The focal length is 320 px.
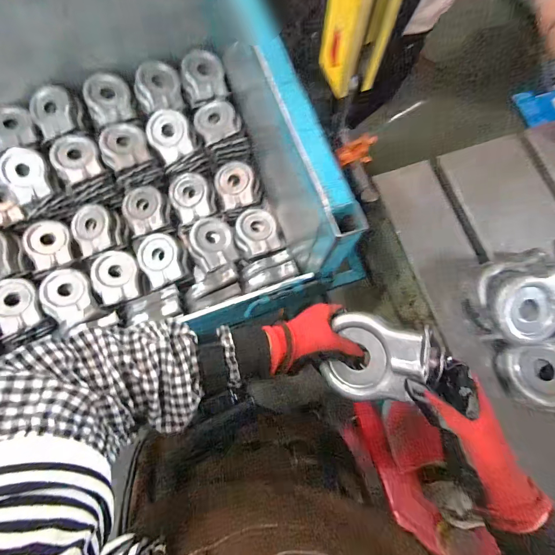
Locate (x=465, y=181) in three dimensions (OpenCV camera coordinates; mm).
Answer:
(328, -167, 558)

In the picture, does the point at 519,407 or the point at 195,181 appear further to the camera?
the point at 195,181

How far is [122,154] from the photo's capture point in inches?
28.34

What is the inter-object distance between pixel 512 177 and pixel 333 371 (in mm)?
472

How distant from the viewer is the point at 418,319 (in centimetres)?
56.9

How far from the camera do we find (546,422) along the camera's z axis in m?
0.459

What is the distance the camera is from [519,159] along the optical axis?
56.1 centimetres

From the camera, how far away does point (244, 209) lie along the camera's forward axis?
768 mm

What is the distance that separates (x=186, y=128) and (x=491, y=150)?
0.621 m

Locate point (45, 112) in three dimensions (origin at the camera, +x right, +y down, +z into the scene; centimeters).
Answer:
(-52.8, -37.4, 72.7)

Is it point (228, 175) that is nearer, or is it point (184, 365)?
point (184, 365)

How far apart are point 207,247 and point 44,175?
0.395 metres

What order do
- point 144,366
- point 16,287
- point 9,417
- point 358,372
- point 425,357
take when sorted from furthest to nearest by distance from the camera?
point 16,287 > point 358,372 > point 425,357 > point 144,366 > point 9,417

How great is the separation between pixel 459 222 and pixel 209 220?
511 mm

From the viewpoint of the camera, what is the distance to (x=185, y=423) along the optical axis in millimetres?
298

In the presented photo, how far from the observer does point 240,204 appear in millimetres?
760

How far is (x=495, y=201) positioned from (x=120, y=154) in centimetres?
75.8

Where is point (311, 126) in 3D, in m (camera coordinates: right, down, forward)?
(0.046, -0.208, 0.439)

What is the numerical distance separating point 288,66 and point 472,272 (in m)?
0.427

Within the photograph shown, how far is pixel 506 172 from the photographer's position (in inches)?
21.64

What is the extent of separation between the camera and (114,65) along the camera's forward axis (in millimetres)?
794

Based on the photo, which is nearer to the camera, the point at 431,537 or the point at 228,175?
the point at 431,537

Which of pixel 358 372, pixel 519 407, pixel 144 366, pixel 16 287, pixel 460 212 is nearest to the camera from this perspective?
pixel 144 366
